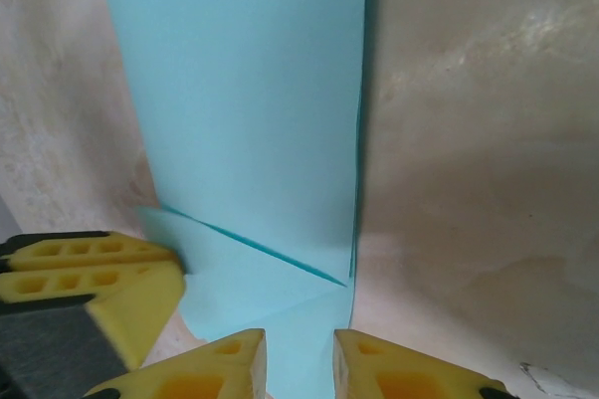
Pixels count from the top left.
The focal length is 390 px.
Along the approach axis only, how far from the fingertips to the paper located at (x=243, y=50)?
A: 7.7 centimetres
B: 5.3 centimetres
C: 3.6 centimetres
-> C
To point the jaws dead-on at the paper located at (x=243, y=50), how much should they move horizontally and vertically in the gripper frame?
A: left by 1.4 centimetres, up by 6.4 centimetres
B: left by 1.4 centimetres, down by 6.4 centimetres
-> A
